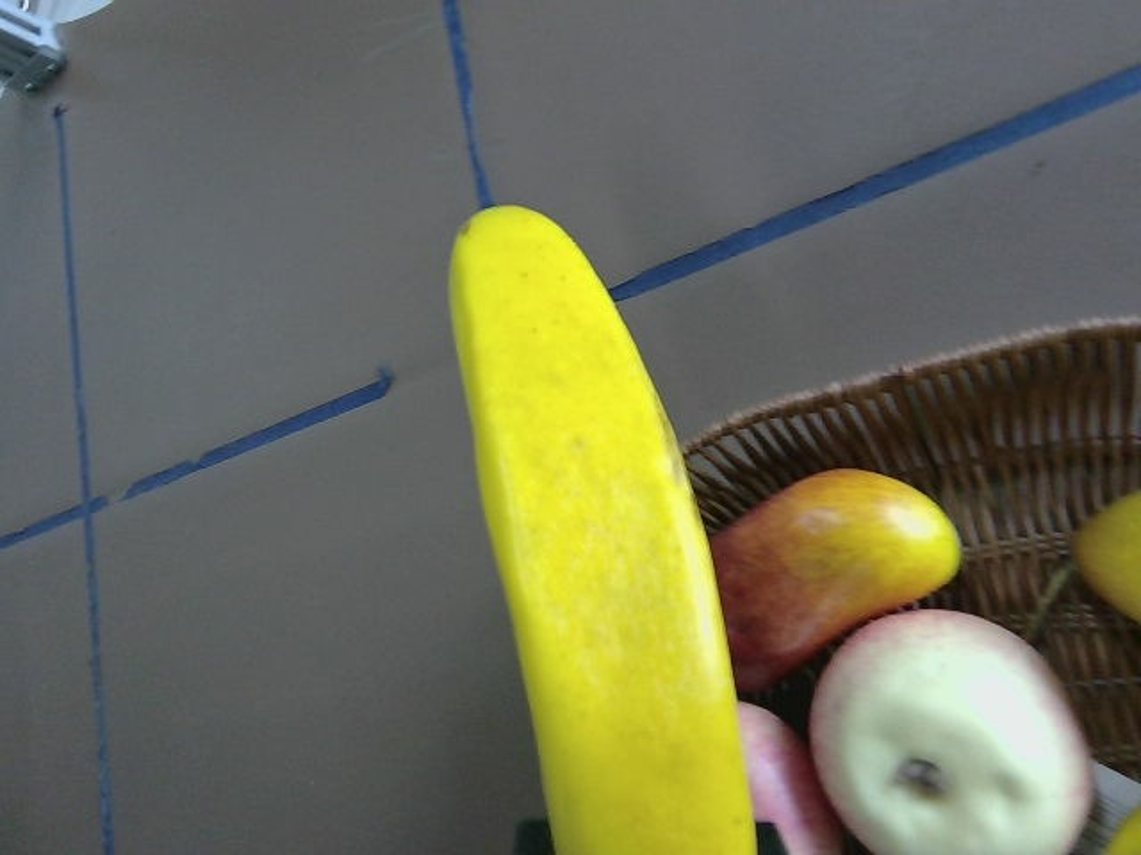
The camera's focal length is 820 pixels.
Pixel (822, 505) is 56 millimetres above the table.
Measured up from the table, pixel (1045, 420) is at 21 millimetres.
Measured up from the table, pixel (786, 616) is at 61 millimetres.
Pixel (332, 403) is 0 millimetres above the table.
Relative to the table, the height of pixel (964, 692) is 75 millimetres.
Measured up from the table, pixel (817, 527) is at 60 millimetres.
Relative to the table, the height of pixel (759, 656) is 59 millimetres.
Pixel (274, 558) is 0 millimetres above the table.
